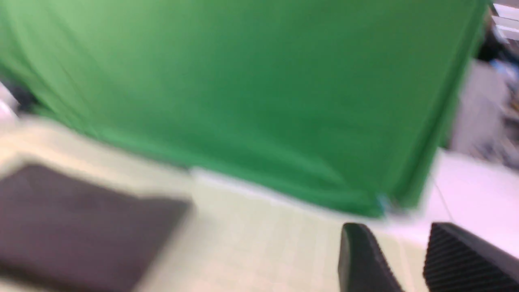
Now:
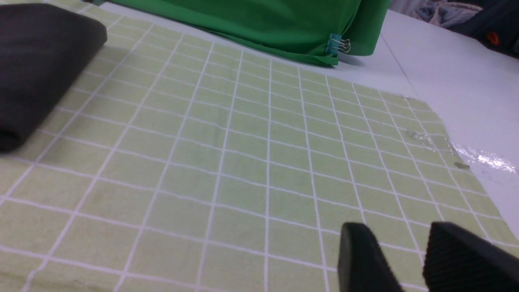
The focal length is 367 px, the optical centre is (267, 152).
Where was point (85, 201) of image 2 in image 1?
out of view
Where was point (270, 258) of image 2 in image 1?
out of view
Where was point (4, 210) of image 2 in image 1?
out of view
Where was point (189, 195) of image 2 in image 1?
out of view
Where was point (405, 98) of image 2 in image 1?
hidden
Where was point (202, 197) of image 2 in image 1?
out of view
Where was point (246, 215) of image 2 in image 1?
out of view
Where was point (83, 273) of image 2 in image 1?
out of view
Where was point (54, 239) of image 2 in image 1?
out of view
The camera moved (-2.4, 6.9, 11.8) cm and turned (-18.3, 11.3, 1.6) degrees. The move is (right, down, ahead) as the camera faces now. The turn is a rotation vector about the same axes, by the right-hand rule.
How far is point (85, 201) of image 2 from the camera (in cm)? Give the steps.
Same point in image 1: out of view, so can't triangulate
Depth ≈ 28.0 cm
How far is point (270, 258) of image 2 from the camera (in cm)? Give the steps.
Same point in image 1: out of view, so can't triangulate
Depth ≈ 28.7 cm
